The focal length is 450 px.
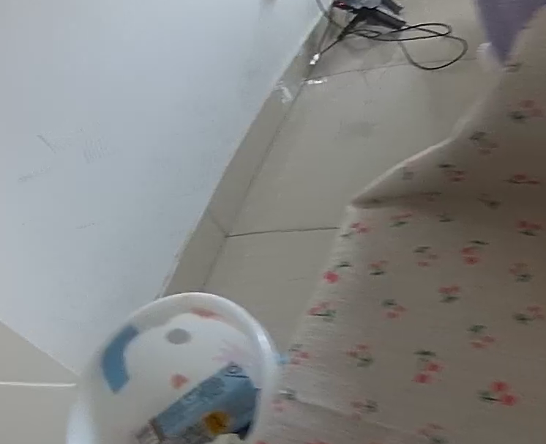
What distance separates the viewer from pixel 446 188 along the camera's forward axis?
268 mm

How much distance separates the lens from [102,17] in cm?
65.0

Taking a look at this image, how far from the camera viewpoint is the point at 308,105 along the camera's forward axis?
3.731ft

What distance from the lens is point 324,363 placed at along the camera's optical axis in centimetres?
24.1

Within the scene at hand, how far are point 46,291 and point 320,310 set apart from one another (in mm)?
438

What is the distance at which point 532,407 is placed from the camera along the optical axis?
0.176m

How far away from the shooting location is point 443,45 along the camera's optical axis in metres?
1.127

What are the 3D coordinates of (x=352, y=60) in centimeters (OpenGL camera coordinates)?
(20.8, 47.5, -123.6)

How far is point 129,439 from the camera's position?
14.05 inches

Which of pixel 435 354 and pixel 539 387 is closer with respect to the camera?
pixel 539 387

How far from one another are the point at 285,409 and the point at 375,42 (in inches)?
49.98

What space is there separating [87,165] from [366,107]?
649 mm

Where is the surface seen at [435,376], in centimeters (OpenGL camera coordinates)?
(8.3, -7.7, -20.9)

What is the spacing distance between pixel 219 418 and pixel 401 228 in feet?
0.741

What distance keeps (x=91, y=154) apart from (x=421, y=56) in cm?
87.9

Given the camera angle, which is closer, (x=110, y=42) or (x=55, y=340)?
(x=55, y=340)

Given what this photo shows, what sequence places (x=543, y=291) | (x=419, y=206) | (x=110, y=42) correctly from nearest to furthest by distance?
1. (x=543, y=291)
2. (x=419, y=206)
3. (x=110, y=42)

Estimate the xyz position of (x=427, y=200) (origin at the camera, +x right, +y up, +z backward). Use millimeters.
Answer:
(101, 17, -289)

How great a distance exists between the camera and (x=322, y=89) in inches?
46.11

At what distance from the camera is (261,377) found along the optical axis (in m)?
0.270

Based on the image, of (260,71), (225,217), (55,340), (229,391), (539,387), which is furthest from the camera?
(260,71)

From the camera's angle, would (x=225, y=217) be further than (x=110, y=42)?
Yes

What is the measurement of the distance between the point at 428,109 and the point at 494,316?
803mm
